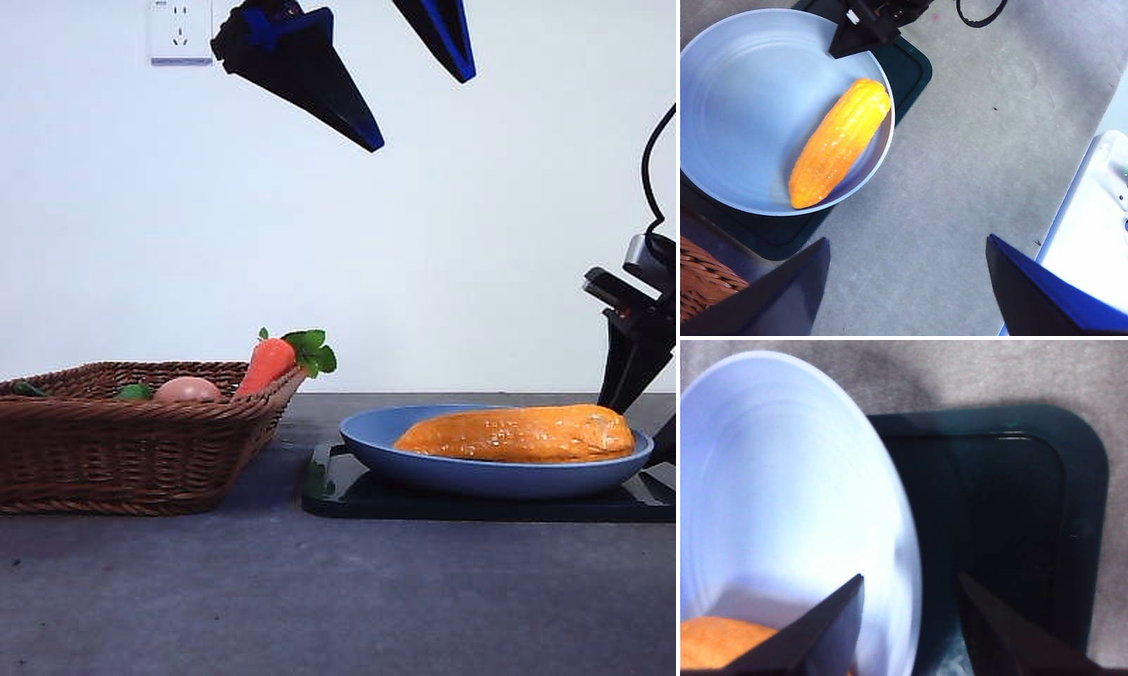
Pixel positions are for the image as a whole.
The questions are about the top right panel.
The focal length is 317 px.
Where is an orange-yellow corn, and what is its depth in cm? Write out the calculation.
Position in the image: (839, 140)
Opposite edges: (792, 206), (880, 83)
Apparent size = √((880 - 792)² + (206 - 83)²) = 151 px
Physical size ≈ 14.2 cm
Distance from the camera = focal length · physical size / apparent size = 317 · 14.2 / 151 = 29.8 cm
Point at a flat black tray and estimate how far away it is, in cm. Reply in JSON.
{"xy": [914, 67], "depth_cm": 37.4}
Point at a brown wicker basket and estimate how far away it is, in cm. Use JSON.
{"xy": [701, 277], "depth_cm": 23.9}
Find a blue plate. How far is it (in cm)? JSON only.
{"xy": [744, 105], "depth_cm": 31.6}
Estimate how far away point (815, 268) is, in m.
0.105
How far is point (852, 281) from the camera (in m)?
0.311
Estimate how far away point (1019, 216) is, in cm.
36.8
